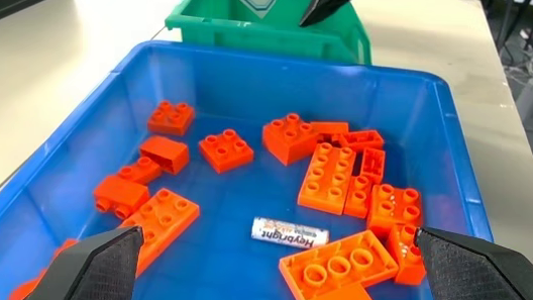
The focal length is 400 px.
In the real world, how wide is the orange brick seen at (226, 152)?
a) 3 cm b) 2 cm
a

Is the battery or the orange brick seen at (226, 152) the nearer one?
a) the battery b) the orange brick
a

